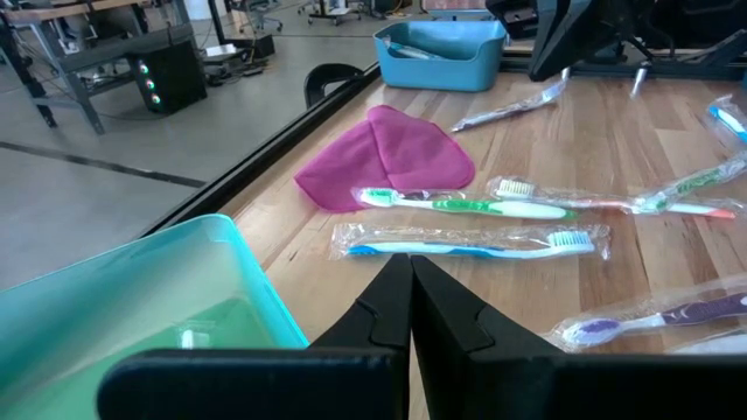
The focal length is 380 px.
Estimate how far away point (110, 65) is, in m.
3.523
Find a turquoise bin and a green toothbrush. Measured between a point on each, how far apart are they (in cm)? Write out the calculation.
Turquoise bin: at (465, 41), depth ≈ 65.7 cm
Green toothbrush: at (379, 197), depth ≈ 35.0 cm
Difference in the image plane ≈ 32.4 cm
Depth difference = 65.7 - 35.0 = 30.7 cm
Distance = √(difference in the image plane² + depth difference²) = √(32.4² + 30.7²) = 44.6 cm
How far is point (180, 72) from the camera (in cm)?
336.2
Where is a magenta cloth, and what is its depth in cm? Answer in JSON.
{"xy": [395, 153], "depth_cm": 42.1}
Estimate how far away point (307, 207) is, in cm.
36.4
